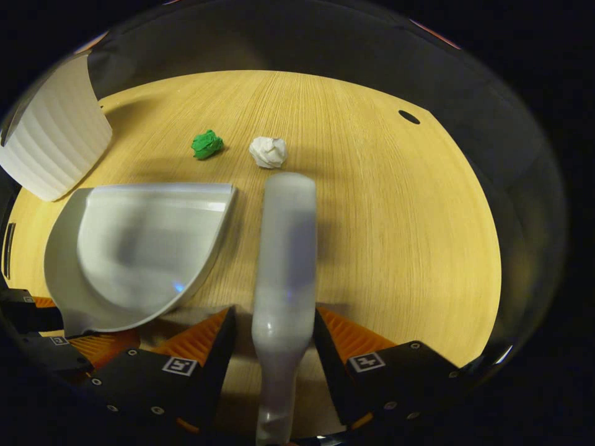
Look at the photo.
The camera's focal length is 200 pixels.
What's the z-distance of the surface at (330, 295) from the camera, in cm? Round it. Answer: approx. 15 centimeters
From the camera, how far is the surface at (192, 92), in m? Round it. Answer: approx. 0.27 meters
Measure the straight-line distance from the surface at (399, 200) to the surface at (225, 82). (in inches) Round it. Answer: approx. 16 inches
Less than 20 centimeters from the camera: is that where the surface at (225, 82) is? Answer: no
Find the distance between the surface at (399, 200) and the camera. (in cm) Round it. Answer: approx. 21 centimeters
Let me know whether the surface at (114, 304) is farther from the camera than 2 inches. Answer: yes
